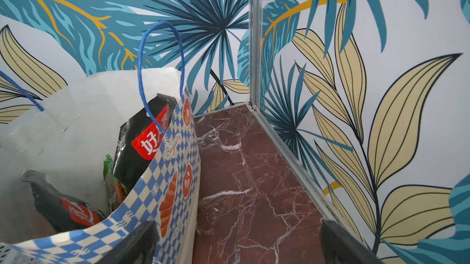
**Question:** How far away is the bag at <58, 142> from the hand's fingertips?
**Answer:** Straight-line range from the fingertips to the bag at <58, 142>: 35.7 cm.

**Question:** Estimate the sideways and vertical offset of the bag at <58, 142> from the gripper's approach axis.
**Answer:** The alignment correction needed for the bag at <58, 142> in gripper coordinates is 29.9 cm to the left and 5.7 cm down.

